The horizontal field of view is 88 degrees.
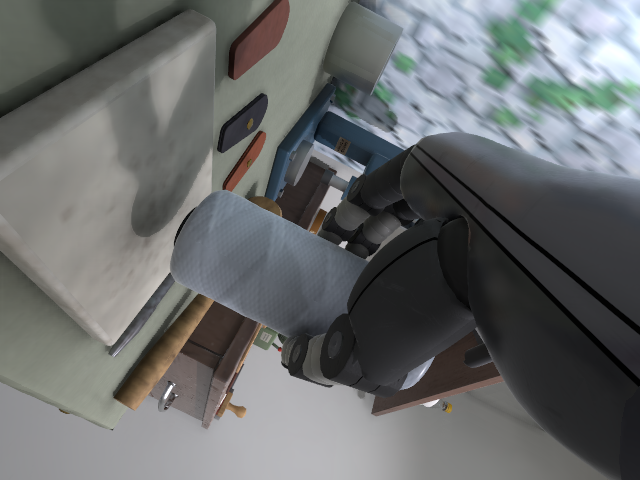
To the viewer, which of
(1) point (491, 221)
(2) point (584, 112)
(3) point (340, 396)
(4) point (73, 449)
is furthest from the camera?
(3) point (340, 396)

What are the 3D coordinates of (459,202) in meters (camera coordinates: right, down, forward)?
(0.033, -0.009, 0.079)

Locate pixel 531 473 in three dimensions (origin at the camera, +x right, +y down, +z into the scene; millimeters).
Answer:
(776, 856, 1214)

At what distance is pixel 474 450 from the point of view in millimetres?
1196

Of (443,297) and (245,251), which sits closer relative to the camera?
(443,297)

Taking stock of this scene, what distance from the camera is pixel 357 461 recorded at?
3.481 ft

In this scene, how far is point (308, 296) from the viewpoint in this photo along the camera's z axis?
0.14m

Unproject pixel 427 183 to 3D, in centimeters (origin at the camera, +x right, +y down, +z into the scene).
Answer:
(3.1, -1.6, 9.6)

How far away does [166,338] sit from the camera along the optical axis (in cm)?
31.6

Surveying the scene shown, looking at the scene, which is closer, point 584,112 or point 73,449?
point 584,112

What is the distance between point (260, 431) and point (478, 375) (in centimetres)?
68.1

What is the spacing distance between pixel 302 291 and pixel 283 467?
1079 mm

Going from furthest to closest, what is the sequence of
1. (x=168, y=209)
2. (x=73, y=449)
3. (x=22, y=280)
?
1. (x=73, y=449)
2. (x=168, y=209)
3. (x=22, y=280)

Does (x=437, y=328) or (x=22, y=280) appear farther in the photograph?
(x=22, y=280)

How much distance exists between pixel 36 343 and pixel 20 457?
1.05 meters

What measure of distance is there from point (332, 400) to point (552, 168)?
3.976 feet

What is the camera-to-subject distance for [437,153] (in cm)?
10.0

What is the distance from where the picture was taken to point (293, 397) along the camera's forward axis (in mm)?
1106

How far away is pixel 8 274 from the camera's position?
0.12m

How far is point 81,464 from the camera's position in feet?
2.83

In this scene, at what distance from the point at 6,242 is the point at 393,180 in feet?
0.42

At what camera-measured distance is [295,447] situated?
1029mm

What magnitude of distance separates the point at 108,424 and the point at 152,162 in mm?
296
